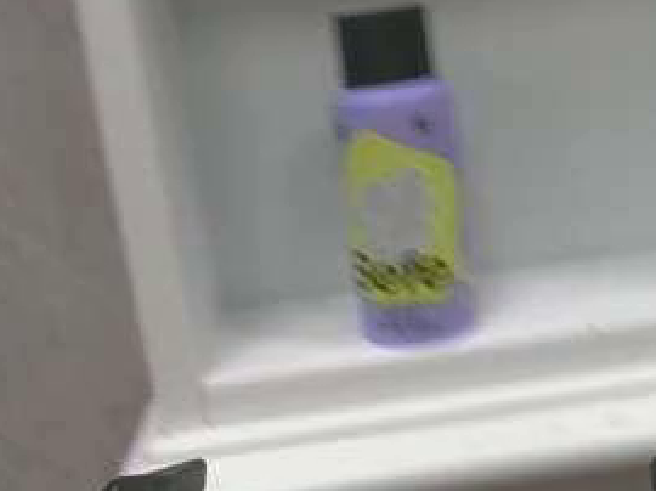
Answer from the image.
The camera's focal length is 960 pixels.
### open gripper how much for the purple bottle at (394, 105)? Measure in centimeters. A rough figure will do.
That'd be about 4 cm.

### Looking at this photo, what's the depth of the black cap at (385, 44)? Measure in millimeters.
Somewhere near 332 mm.

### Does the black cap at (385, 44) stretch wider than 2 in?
nope

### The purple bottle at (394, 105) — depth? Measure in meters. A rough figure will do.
Close to 0.33 m.

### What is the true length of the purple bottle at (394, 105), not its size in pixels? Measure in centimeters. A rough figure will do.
12 cm.

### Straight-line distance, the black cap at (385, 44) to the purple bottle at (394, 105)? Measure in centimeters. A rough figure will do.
Approximately 2 cm.

